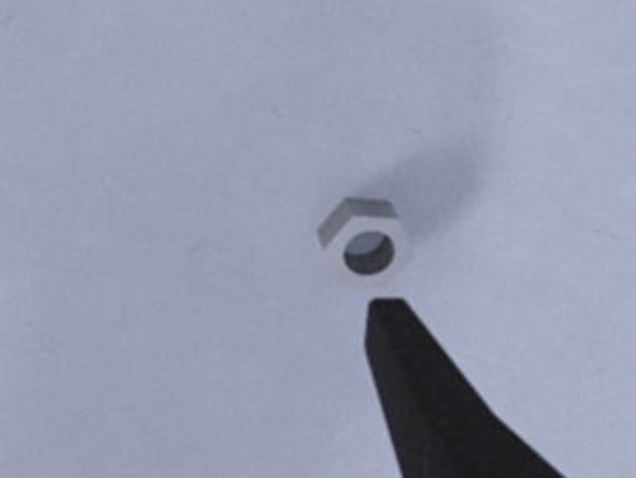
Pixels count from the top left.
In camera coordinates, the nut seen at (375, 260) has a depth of 17 centimetres.
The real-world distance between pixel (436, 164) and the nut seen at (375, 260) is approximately 2 centimetres.
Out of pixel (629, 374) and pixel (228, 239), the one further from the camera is pixel (629, 374).
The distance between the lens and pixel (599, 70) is 16 centimetres.
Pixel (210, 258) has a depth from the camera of 17 centimetres.
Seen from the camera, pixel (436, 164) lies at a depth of 16 centimetres.
